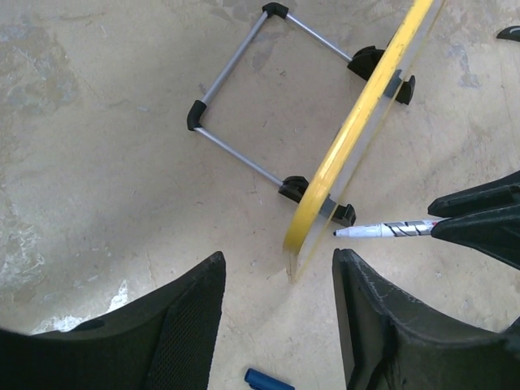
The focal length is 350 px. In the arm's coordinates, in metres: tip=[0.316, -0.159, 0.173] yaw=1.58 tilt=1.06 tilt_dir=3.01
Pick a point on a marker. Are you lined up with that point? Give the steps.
Marker: at (380, 231)
Going straight down, the gripper lands at: (244, 261)
Error right in the picture ≈ 0.076 m
Error up in the picture ≈ 0.018 m
Picture right, in the arm's axes = (cos(yaw), sin(yaw)) = (cos(1.58), sin(1.58)) = (-0.009, 1.000)
Picture up, in the arm's axes = (-sin(yaw), cos(yaw)) = (-1.000, -0.009)
Move = error right * picture right + error up * picture up = 0.076 * (-0.009, 1.000) + 0.018 * (-1.000, -0.009) = (-0.019, 0.076) m
Goal = tip + move = (0.316, -0.159) + (-0.019, 0.076) = (0.297, -0.083) m
Distance to move = sqrt((-0.019)^2 + 0.076^2) = 0.078 m
Lined up (within 0.02 m)? 0.078 >= 0.02, so no
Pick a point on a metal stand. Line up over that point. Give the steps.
Metal stand: at (292, 186)
Going straight down, the gripper lands at: (244, 261)
Error right in the picture ≈ 0.038 m
Error up in the picture ≈ 0.067 m
Picture right, in the arm's axes = (cos(yaw), sin(yaw)) = (cos(1.58), sin(1.58)) = (-0.009, 1.000)
Picture up, in the arm's axes = (-sin(yaw), cos(yaw)) = (-1.000, -0.009)
Move = error right * picture right + error up * picture up = 0.038 * (-0.009, 1.000) + 0.067 * (-1.000, -0.009) = (-0.067, 0.037) m
Goal = tip + move = (0.316, -0.159) + (-0.067, 0.037) = (0.249, -0.122) m
Distance to move = sqrt((-0.067)^2 + 0.037^2) = 0.077 m
Already lined up (within 0.02 m)? 0.077 >= 0.02, so no
